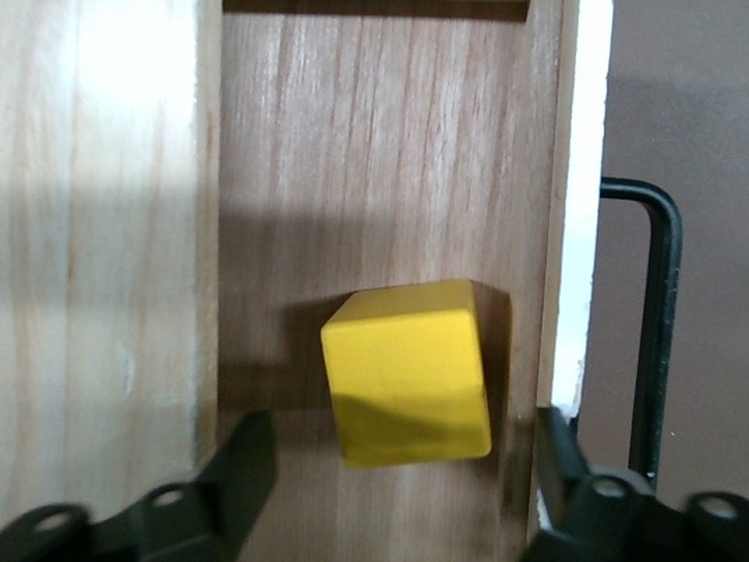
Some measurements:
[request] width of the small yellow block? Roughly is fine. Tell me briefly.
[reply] Maybe 48 millimeters.
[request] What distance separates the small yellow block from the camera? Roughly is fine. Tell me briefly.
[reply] 166 millimeters from the camera.
